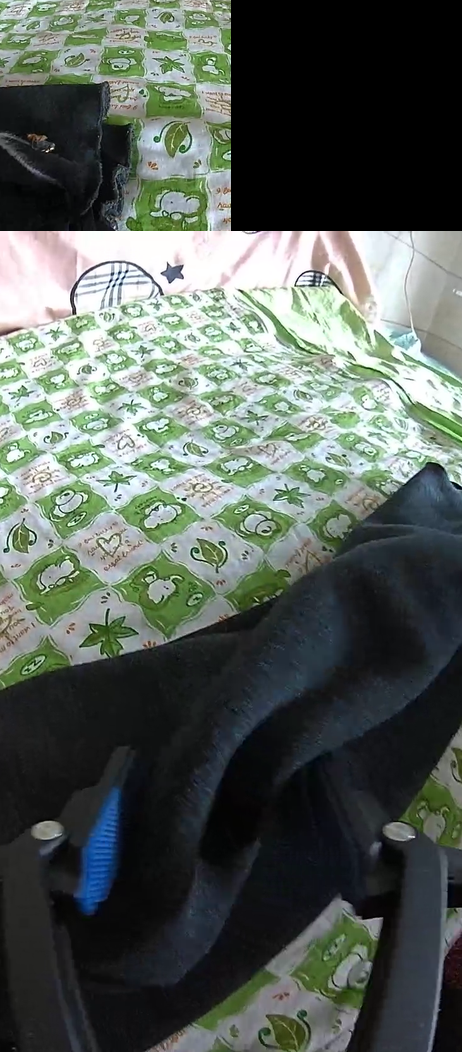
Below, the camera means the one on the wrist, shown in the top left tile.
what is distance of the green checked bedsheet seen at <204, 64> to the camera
roughly 23.3 centimeters
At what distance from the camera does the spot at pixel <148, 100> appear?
roughly 19.5 centimeters
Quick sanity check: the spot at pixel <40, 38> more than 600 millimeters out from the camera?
no
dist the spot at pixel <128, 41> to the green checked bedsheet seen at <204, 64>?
roughly 7.7 centimeters
